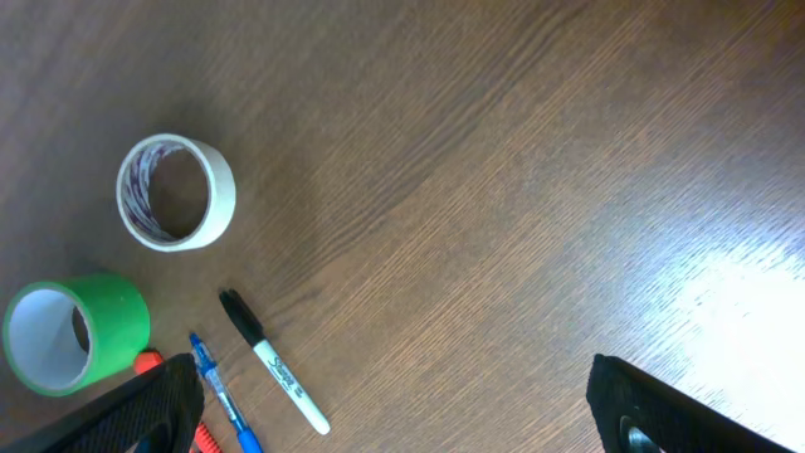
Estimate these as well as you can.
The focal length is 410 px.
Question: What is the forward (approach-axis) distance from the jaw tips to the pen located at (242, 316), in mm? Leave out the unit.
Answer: 192

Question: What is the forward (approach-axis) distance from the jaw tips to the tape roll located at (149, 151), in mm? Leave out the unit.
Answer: 243

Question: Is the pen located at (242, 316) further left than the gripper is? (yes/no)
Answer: yes

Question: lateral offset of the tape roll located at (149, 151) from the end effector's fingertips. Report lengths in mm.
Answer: left 200

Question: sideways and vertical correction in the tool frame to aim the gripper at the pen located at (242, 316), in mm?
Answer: left 126 / down 129

